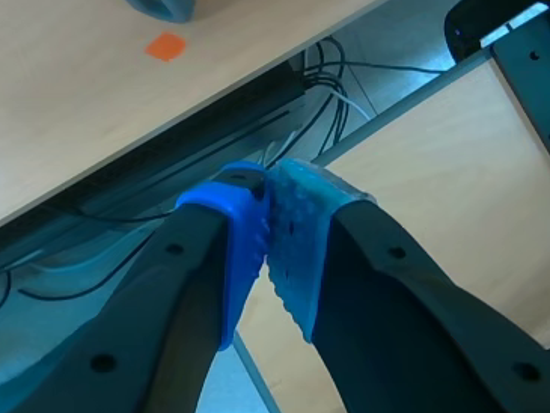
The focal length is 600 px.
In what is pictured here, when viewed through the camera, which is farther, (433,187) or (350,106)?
(350,106)

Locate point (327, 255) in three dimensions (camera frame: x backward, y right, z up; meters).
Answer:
(-0.110, 0.009, -0.009)

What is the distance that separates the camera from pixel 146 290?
0.083 m

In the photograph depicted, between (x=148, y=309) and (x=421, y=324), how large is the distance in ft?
0.120

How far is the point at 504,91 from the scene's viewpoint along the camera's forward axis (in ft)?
1.314

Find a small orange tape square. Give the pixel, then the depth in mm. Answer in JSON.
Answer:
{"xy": [166, 45], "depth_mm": 421}

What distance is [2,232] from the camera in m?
0.611

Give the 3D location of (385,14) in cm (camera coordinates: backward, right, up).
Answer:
(-101.5, 18.7, 33.0)

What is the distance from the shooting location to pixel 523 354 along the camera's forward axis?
0.245 feet

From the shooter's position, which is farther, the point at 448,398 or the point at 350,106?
the point at 350,106

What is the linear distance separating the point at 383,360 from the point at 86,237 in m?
0.807

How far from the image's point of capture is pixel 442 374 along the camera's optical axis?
0.078m

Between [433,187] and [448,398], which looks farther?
[433,187]

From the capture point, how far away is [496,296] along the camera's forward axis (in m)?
0.409

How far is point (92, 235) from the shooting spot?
2.791ft

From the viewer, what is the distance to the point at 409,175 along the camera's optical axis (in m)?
0.406

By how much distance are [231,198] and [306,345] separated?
0.323 meters

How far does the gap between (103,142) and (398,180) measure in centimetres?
21.2
